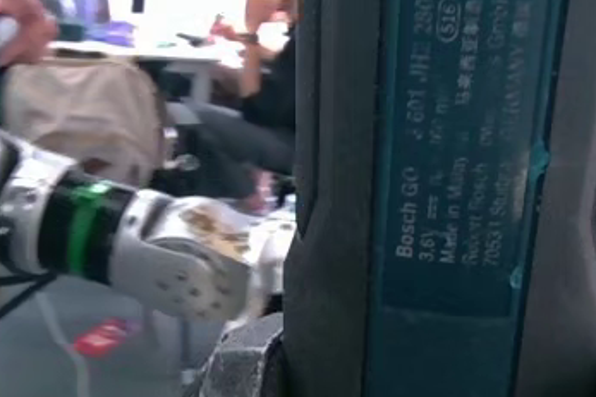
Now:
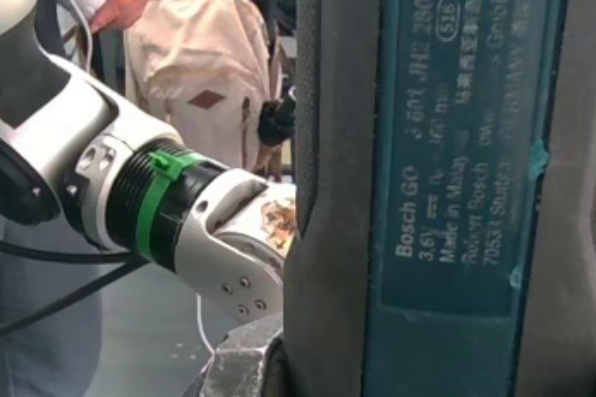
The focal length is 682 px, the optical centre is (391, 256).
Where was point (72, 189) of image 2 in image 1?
moved
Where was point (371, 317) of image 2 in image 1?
on the gripper
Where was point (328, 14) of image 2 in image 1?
on the gripper
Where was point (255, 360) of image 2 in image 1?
on the gripper
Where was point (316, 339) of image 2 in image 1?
on the gripper
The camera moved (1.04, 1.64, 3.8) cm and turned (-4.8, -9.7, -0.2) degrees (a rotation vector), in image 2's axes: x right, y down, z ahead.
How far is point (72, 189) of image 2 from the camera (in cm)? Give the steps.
Same point in image 1: it moved, so can't triangulate
Estimated depth ≈ 29.5 cm
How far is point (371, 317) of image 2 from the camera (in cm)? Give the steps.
Same point in image 1: it moves with the camera, so can't triangulate
Estimated depth ≈ 6.7 cm
